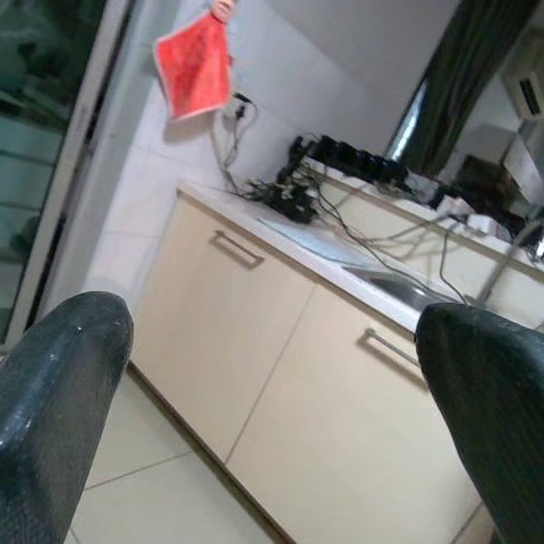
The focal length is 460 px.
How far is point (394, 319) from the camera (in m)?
1.015
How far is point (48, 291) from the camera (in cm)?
147.4
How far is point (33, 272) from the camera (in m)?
1.403
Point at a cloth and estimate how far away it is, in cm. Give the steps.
Position in the image: (190, 57)
Opposite edges: (160, 74), (228, 56)
Size in the image = sqrt((228 - 160)^2 + (74 - 56)^2) = 70 px
Real size: about 18.1 cm
Depth = focal length * real size / size in the image = 460 * 18.1 / 70 = 118.9 cm
